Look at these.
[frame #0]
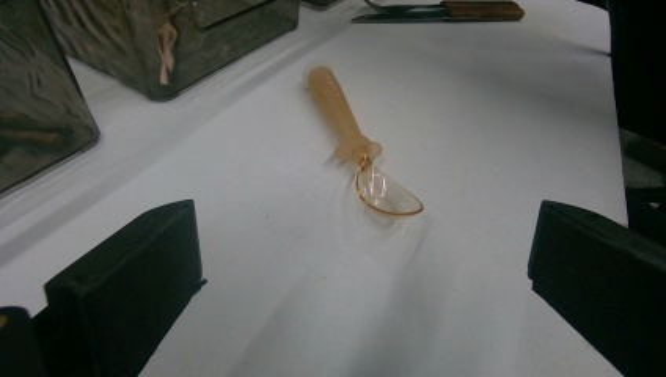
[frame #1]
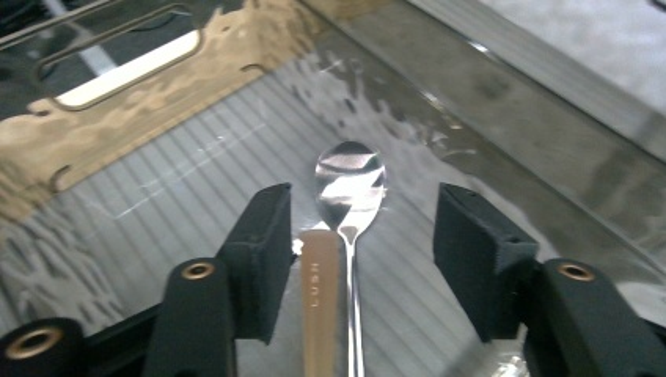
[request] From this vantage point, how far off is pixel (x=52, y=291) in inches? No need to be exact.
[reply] 5
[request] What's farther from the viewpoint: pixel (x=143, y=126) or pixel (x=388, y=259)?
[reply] pixel (x=143, y=126)
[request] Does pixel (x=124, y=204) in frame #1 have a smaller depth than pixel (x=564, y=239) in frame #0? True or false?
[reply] false
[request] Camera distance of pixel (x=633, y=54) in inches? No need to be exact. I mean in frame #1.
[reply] 9
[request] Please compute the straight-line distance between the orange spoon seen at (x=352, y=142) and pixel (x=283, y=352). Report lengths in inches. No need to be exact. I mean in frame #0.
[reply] 4
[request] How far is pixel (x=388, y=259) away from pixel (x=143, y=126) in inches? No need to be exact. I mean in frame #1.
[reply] 7
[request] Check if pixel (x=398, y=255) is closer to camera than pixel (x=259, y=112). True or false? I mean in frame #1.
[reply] true
